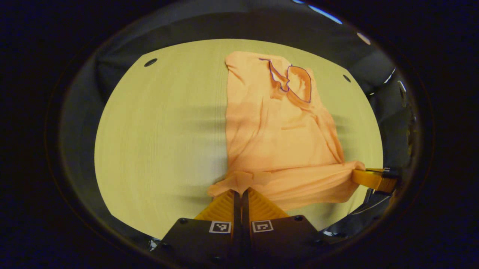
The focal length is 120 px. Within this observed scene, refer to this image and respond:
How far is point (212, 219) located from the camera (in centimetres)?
7.5
